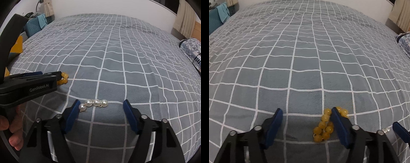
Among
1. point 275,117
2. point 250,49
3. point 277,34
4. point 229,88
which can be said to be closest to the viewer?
point 275,117

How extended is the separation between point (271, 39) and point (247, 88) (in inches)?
6.43

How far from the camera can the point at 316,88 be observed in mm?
133

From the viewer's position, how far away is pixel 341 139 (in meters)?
0.069

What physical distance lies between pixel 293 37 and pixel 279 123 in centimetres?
22.5

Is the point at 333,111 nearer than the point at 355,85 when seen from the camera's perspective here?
Yes

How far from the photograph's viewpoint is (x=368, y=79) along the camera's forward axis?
16.3cm

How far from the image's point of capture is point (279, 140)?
8.7cm

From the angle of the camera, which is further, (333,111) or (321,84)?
(321,84)

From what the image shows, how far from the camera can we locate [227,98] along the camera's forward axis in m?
0.103

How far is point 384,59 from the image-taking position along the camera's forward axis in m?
0.260

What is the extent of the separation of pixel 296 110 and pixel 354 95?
89 millimetres

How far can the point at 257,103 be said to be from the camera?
110 millimetres

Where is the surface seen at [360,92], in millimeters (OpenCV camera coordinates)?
(85, 18, 138)

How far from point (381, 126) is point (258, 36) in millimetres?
377

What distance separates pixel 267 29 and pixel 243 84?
0.273 meters

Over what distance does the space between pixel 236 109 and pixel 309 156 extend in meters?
0.116

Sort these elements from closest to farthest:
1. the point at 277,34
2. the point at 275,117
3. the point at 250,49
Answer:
the point at 275,117 → the point at 250,49 → the point at 277,34

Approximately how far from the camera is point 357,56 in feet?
0.691

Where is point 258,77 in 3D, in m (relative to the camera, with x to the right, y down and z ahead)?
(-0.082, -0.007, 0.134)

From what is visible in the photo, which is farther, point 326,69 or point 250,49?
point 250,49

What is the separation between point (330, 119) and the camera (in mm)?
105

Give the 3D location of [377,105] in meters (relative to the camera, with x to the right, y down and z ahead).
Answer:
(0.120, 0.039, 0.127)
